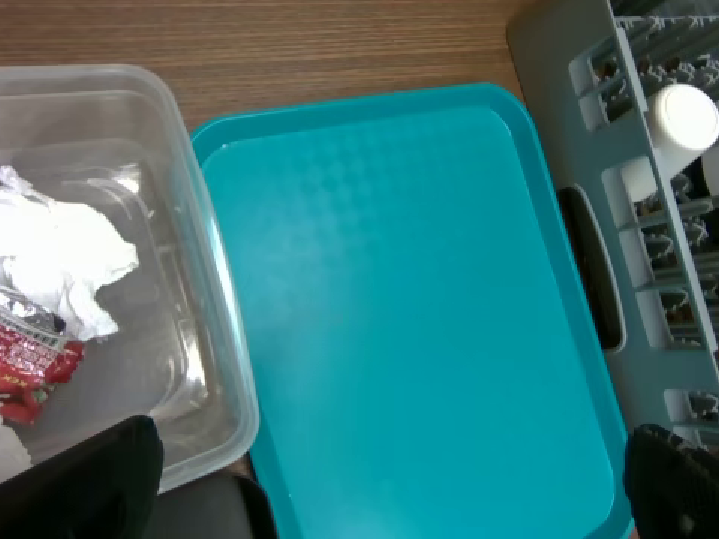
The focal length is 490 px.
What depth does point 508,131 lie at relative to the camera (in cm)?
42.4

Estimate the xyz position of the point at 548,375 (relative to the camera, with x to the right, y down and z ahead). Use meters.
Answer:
(0.163, 0.091, 0.406)

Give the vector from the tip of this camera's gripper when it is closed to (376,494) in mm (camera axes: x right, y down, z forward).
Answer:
(6, 125, 246)

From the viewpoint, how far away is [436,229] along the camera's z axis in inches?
15.26

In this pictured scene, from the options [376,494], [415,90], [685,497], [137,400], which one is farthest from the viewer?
[415,90]

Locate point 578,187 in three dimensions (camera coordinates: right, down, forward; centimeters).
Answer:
(19.3, -7.2, 41.2)

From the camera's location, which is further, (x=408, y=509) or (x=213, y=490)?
(x=408, y=509)

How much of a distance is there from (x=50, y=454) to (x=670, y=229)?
1.415ft

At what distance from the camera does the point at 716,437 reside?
35.7cm

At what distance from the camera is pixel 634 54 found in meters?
0.41

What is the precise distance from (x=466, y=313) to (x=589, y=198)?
0.15 meters

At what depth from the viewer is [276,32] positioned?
1.200ft

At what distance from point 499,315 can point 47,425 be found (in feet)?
1.03

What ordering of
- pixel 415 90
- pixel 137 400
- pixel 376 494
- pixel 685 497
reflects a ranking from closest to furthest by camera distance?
pixel 685 497
pixel 137 400
pixel 376 494
pixel 415 90

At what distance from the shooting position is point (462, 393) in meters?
0.38

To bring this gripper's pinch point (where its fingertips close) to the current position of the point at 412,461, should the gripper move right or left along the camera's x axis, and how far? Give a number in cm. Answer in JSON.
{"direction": "right", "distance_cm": 3.3}

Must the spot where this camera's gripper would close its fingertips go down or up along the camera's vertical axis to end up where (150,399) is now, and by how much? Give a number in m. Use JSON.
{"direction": "down", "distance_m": 0.044}

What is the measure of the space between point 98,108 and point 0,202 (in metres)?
0.07

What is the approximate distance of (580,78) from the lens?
39.0cm

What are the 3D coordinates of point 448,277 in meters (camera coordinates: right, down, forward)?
(0.072, 0.007, 0.386)

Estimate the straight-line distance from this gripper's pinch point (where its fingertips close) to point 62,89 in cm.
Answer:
22.0

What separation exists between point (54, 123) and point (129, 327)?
119 mm

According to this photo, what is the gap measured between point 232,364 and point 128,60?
8.90 inches

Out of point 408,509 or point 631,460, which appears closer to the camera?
point 631,460

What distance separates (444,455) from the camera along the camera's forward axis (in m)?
0.36

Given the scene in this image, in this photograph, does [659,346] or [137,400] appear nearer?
[137,400]

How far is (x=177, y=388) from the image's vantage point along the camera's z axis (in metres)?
0.31
